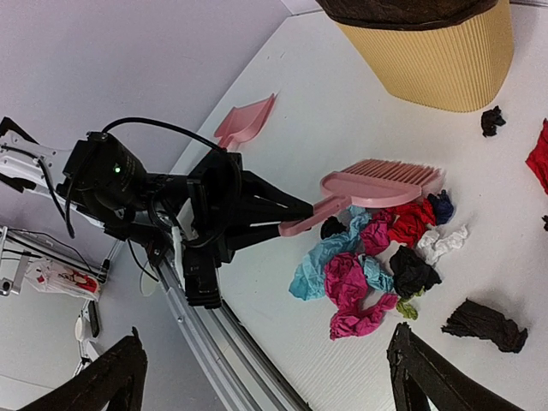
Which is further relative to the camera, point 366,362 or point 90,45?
point 90,45

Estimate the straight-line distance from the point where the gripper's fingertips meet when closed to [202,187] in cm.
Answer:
17.0

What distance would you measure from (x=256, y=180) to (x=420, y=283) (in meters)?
0.197

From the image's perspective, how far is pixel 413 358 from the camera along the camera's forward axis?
0.250ft

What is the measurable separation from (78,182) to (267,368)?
0.310 meters

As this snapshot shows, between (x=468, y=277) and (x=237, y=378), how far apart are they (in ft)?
1.042

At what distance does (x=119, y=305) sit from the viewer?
0.686m

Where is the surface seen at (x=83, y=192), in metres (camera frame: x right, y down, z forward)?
(-0.164, -0.012, 0.227)

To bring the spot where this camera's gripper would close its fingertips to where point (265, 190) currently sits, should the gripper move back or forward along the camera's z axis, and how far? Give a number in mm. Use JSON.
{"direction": "forward", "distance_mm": 186}

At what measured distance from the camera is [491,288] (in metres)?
0.224

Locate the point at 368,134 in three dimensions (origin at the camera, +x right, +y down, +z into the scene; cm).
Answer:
(14.9, -10.7, 41.2)

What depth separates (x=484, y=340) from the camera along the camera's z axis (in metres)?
0.207

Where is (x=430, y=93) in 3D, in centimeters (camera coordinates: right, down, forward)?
(21.2, -14.6, 32.6)

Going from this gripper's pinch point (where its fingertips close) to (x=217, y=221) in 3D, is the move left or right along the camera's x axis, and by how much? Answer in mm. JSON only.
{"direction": "left", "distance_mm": 42}

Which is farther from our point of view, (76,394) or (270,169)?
(270,169)

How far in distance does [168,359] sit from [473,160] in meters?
0.573

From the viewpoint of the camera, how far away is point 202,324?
0.449m

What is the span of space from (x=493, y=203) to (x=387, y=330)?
18.0cm

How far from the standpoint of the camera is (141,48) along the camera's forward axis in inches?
26.10

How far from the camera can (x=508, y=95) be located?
27.7 cm

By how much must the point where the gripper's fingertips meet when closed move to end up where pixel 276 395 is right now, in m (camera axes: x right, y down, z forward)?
(0.011, 0.182, 0.220)

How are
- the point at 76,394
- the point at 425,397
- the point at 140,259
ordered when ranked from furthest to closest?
the point at 140,259, the point at 425,397, the point at 76,394

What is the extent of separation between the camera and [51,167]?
30.2cm

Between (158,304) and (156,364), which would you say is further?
(158,304)

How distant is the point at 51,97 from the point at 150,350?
0.653m

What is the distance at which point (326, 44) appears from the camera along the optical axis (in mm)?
600

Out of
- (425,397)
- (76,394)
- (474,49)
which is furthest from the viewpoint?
(474,49)
